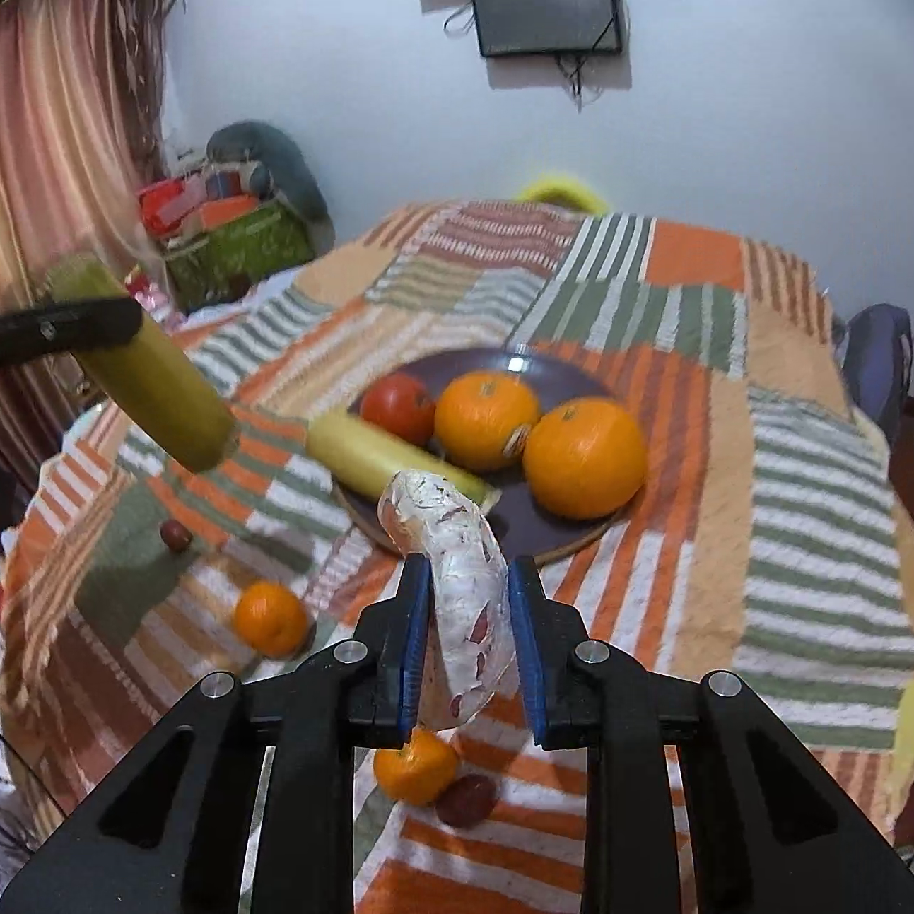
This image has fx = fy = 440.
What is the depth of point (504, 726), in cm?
16.8
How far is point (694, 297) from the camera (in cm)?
35.9
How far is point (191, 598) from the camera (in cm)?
21.7
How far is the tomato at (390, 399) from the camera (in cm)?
27.6
